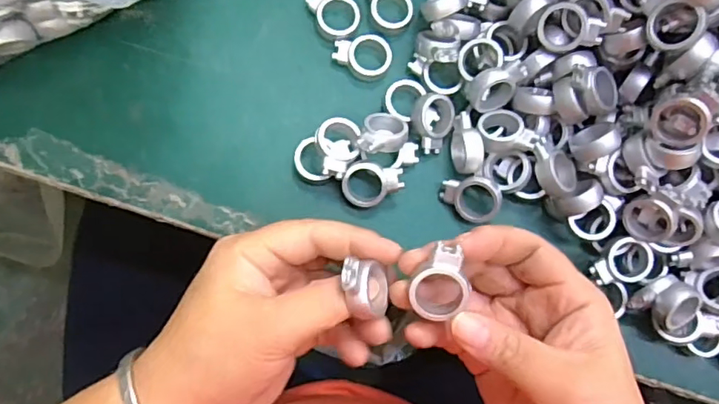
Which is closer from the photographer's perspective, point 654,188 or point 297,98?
point 654,188

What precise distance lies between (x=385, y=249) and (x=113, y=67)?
0.637 ft

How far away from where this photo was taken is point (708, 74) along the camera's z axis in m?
0.275

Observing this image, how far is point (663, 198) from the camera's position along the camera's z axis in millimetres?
284

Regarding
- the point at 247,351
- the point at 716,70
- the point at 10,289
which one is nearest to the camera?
the point at 247,351

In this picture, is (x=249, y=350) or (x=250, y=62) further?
(x=250, y=62)

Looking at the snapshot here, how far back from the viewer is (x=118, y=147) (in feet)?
0.996

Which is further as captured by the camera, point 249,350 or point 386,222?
point 386,222

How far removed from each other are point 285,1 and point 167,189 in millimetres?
134

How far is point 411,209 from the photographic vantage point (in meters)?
0.317

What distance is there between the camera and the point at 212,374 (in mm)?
217

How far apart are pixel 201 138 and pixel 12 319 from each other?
2.816 feet

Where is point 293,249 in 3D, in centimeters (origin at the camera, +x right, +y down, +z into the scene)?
(-3.0, 2.1, 24.0)

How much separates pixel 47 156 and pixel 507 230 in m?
0.248

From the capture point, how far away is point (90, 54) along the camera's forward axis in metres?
0.308

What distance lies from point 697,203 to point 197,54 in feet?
0.955

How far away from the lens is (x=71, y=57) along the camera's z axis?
0.307m

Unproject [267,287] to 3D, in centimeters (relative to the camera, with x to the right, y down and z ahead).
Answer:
(-4.1, 3.8, 23.7)

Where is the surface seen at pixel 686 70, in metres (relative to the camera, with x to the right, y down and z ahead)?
(0.171, -0.068, 0.283)

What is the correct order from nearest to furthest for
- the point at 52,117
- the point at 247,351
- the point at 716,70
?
the point at 247,351 < the point at 716,70 < the point at 52,117

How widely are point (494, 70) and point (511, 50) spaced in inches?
1.52

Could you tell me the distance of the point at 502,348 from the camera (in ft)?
0.739

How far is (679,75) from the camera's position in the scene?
28.7cm
